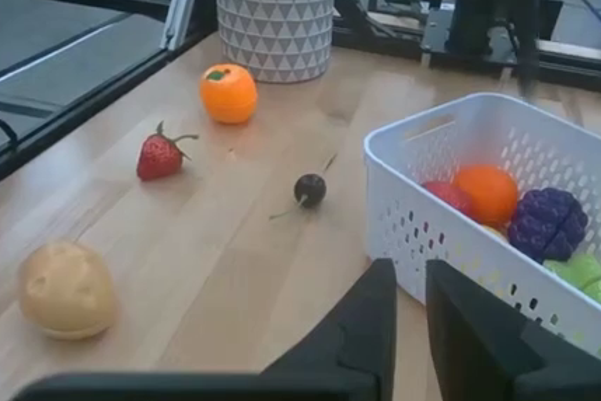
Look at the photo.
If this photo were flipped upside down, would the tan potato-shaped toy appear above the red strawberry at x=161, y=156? Yes
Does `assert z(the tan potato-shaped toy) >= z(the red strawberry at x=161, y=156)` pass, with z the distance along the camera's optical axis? No
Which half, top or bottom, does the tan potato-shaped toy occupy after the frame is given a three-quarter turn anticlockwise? Top
